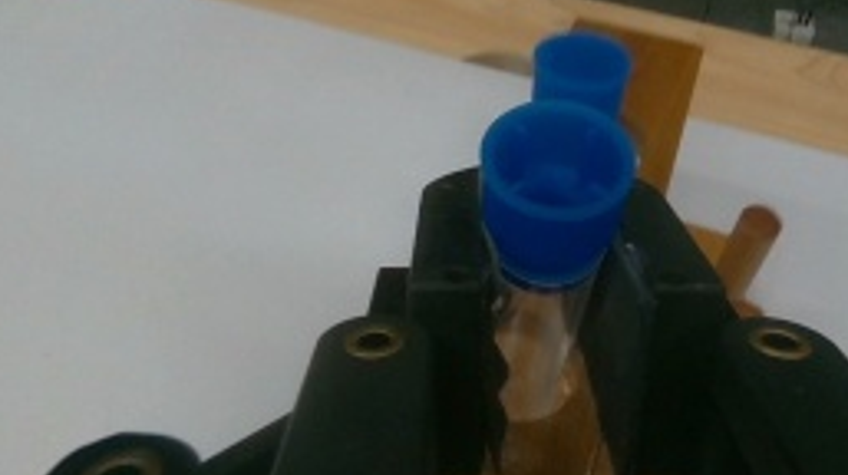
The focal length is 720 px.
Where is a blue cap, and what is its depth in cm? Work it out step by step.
Position in the image: (555, 150)
Edge pixels: (559, 103), (559, 285)
Apparent size = 285 − 103 = 182 px
Physical size ≈ 2.1 cm
Depth = focal length × physical size ÷ apparent size = 720 × 2.1 ÷ 182 = 8.3 cm
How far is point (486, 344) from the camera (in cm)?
7.9
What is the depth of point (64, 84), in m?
0.309
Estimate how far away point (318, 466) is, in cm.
5.5
